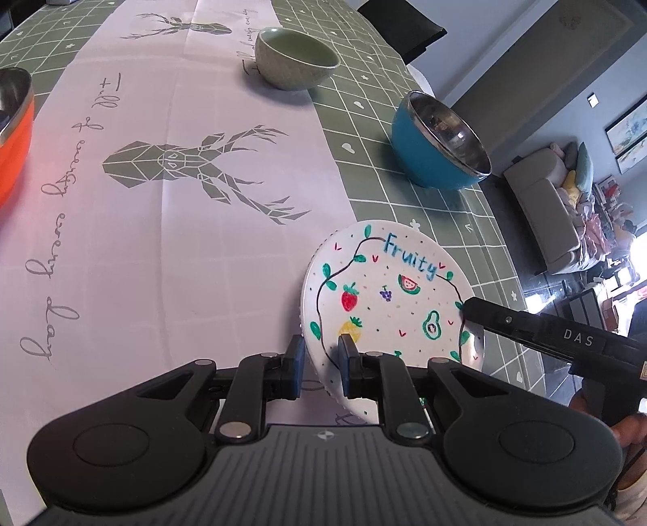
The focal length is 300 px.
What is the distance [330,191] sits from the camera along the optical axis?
0.259 m

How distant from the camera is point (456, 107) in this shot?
2.399m

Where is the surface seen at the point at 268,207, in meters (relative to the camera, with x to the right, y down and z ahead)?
(-0.042, -0.048, 0.223)

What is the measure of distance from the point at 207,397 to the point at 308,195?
195 millimetres

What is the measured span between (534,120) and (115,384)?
270.1 cm

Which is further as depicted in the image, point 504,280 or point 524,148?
point 524,148

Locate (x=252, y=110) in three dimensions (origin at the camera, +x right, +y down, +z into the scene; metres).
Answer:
(-0.071, -0.157, 0.263)

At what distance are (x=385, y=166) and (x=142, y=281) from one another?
0.878ft

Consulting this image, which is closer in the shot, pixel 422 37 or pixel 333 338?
pixel 333 338

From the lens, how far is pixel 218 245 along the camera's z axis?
0.192m

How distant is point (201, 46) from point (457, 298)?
40.4 centimetres

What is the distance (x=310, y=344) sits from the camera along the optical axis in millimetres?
156

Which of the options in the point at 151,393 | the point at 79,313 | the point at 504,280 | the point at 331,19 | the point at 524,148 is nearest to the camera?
the point at 151,393

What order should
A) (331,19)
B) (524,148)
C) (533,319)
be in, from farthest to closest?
1. (524,148)
2. (331,19)
3. (533,319)

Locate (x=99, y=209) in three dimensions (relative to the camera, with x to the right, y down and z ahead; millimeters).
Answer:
(-152, -41, 160)

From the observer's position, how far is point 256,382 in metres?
0.082

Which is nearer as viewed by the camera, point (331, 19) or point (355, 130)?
point (355, 130)

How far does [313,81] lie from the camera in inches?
11.07

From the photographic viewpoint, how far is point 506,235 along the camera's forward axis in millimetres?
2037

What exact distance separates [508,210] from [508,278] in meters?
2.394

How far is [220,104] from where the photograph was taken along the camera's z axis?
248mm

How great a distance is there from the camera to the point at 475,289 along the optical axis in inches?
11.84

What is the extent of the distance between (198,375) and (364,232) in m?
0.151
